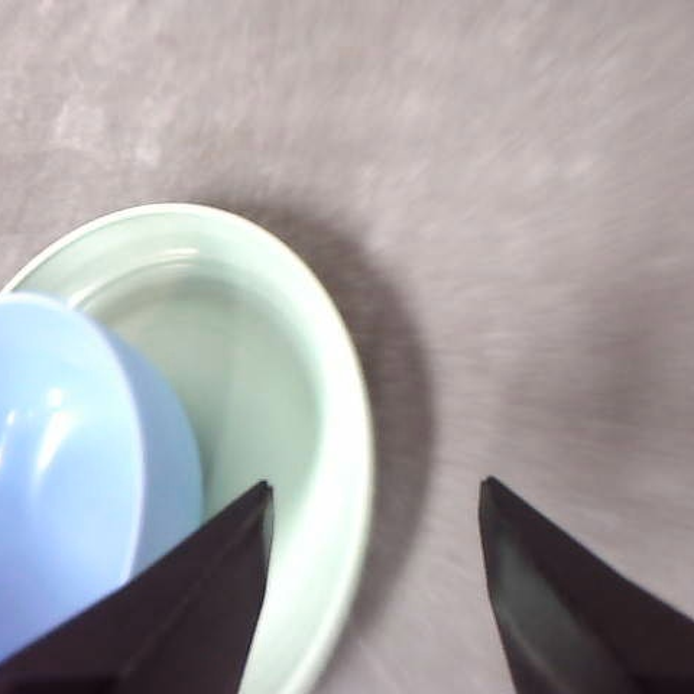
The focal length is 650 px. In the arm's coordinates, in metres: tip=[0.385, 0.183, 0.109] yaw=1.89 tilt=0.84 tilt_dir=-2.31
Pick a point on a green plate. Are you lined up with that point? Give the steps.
Green plate: pixel (334, 392)
Going straight down, the gripper lands at: (503, 527)
Offset right in the picture ≈ -0.047 m
Offset up in the picture ≈ 0.042 m
Picture right, in the arm's axes = (cos(yaw), sin(yaw)) = (cos(1.89), sin(1.89)) = (-0.314, 0.949)
Picture up, in the arm's axes = (-sin(yaw), cos(yaw)) = (-0.949, -0.314)
Move = offset right · picture right + offset up · picture up = -0.047 · (-0.314, 0.949) + 0.042 · (-0.949, -0.314) = (-0.025, -0.058) m
New position = tip + move = (0.385, 0.183) + (-0.025, -0.058) = (0.360, 0.125) m
Distance to move = √((-0.025)² + (-0.058)²) = 0.063 m
Lined up (within 0.02 m)? 0.063 ≥ 0.02, so no
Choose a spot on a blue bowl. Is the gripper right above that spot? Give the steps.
Blue bowl: pixel (22, 463)
Going straight down, the gripper lands at: (503, 527)
Offset right in the picture ≈ -0.175 m
Offset up in the picture ≈ 0.025 m
Picture right, in the arm's axes = (cos(yaw), sin(yaw)) = (cos(1.89), sin(1.89)) = (-0.314, 0.949)
Picture up, in the arm's axes = (-sin(yaw), cos(yaw)) = (-0.949, -0.314)
Move = offset right · picture right + offset up · picture up = -0.175 · (-0.314, 0.949) + 0.025 · (-0.949, -0.314) = (0.031, -0.174) m
New position = tip + move = (0.385, 0.183) + (0.031, -0.174) = (0.416, 0.009) m
Distance to move = √(0.031² + (-0.174)²) = 0.177 m
Lined up (within 0.02 m)? 0.177 ≥ 0.02, so no
